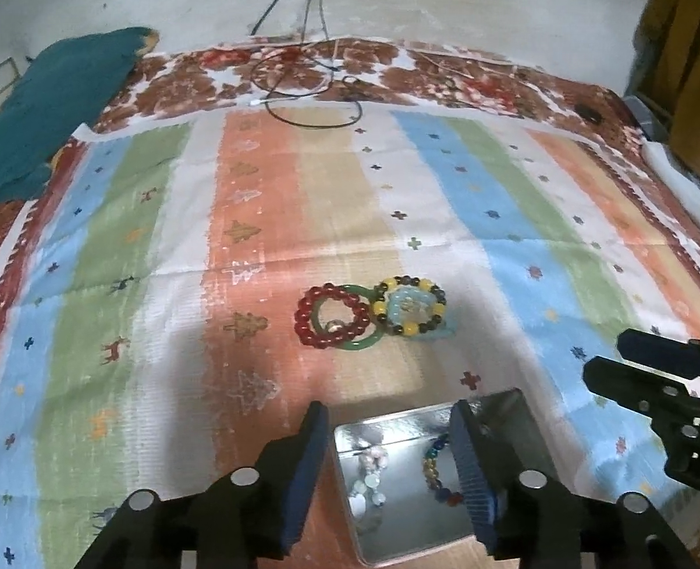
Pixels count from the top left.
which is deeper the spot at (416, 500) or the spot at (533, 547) the spot at (416, 500)
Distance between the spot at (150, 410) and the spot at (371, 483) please 18.8 cm
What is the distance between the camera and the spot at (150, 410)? 25.0 cm
